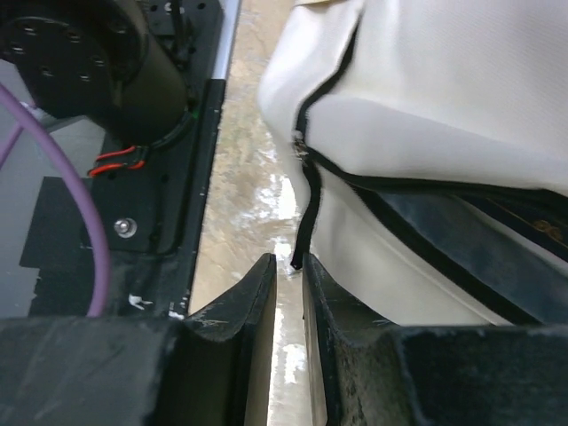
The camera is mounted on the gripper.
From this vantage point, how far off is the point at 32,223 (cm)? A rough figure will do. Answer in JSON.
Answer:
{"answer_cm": 25}
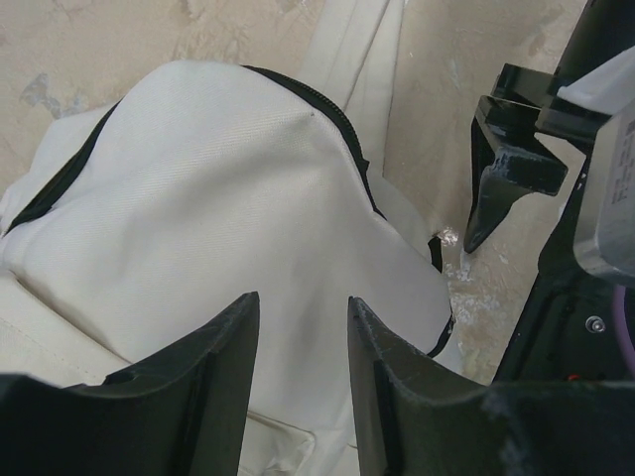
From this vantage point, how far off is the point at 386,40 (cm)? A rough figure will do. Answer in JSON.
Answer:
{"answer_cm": 31}
